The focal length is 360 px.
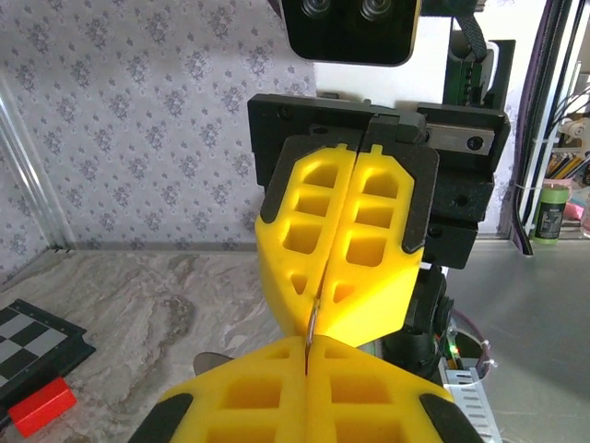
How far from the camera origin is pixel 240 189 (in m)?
0.768

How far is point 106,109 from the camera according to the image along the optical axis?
716 mm

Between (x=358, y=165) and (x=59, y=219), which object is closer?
(x=358, y=165)

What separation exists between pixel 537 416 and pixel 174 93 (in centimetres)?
74.6

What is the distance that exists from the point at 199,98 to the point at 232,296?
377mm

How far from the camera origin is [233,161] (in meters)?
0.740

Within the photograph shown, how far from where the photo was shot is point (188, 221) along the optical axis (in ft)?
2.701

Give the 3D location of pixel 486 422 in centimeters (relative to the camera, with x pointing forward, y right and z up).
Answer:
(40.8, 21.3, -22.8)

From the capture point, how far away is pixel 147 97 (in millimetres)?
695

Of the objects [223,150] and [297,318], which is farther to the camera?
[223,150]

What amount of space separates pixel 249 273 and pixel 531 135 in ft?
1.812

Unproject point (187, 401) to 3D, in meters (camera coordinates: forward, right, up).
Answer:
(0.062, -0.019, -0.031)

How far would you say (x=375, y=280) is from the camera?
98 mm

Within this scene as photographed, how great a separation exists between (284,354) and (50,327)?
596 mm

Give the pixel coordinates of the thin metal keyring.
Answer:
(311, 326)

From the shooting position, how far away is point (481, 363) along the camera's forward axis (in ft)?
1.560

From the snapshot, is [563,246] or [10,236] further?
[10,236]

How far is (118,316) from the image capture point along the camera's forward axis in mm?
604
